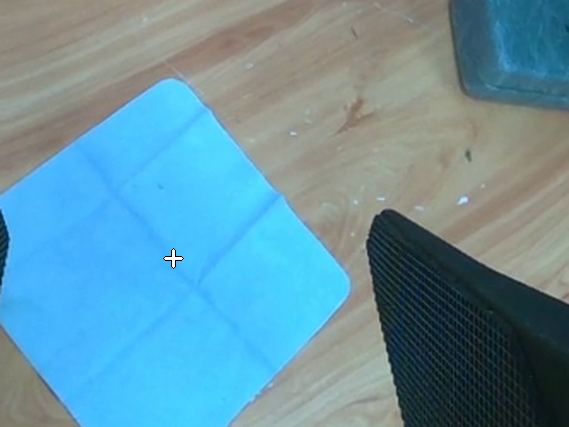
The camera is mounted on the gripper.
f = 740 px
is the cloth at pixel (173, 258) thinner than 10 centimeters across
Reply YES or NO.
NO
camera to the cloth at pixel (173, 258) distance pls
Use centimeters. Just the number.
33.1
